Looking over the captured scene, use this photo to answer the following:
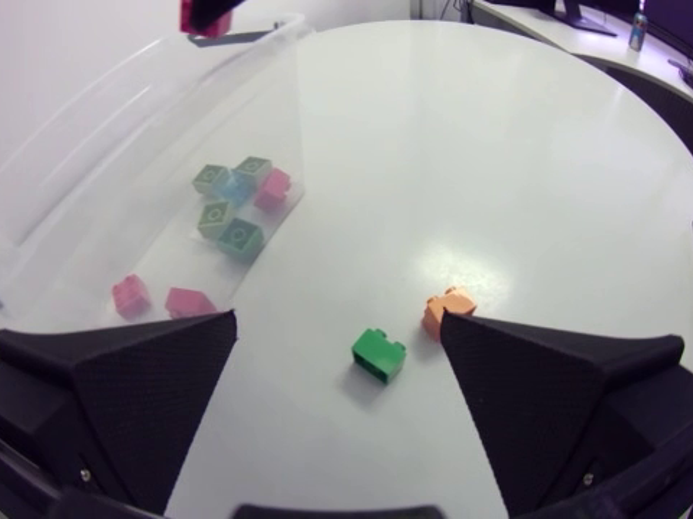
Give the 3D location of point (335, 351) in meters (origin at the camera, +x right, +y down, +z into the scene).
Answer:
(-0.008, 0.069, 0.241)

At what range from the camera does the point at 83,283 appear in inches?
4.77

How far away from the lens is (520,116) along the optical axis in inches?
15.62

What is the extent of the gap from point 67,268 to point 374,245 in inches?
9.40

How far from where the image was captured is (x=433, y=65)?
0.50 metres

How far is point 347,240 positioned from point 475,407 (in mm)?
227

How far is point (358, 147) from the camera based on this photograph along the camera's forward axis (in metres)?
0.37

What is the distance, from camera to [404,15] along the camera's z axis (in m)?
1.02

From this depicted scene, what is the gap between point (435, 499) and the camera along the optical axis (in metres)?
0.17

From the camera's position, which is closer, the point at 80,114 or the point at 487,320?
the point at 487,320

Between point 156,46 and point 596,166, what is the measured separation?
1.799ft

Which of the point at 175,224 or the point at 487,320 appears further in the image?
the point at 175,224

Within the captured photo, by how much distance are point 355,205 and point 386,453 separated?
0.742 feet

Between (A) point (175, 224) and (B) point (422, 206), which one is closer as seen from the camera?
(A) point (175, 224)

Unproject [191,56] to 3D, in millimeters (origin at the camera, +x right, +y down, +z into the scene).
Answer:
(-163, -210, 266)

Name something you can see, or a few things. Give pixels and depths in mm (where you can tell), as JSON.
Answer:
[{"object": "green brick", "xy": [377, 355], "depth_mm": 205}, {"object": "orange brick", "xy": [449, 306]}]

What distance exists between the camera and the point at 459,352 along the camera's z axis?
94 millimetres

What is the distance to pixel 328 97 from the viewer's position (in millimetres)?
450
